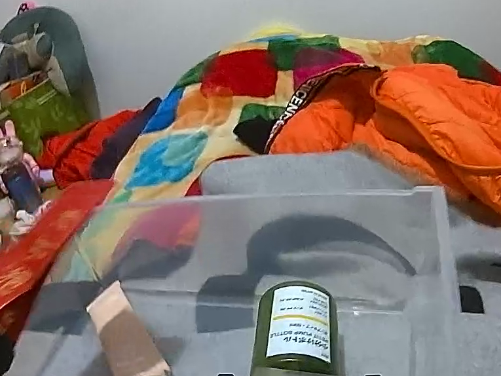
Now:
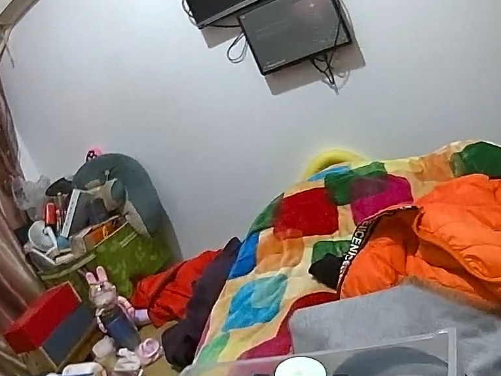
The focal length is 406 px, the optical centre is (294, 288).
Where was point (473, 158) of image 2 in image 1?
[440, 53]
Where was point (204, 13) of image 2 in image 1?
out of view
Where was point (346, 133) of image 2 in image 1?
[299, 14]
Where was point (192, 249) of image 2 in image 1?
[111, 109]
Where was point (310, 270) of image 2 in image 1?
[235, 130]
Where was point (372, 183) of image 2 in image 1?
[321, 54]
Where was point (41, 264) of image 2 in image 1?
out of view
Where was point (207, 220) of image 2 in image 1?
[133, 82]
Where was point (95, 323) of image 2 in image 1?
out of view
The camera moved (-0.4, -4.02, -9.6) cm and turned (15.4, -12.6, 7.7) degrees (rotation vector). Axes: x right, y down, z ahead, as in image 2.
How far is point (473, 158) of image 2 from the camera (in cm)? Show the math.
Match in image 1: (440, 53)
Lens distortion: too large to triangulate
Estimated depth ≈ 80.7 cm
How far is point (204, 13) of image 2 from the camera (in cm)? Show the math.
Match in image 1: out of view, so can't triangulate
Estimated depth ≈ 135.7 cm
